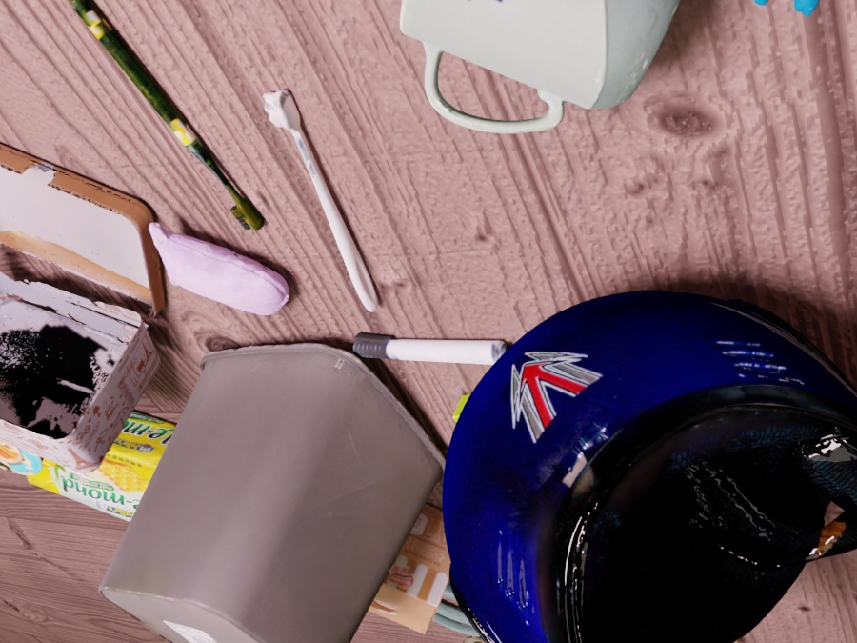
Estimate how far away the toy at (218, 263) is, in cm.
66.5
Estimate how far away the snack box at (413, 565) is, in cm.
84.6
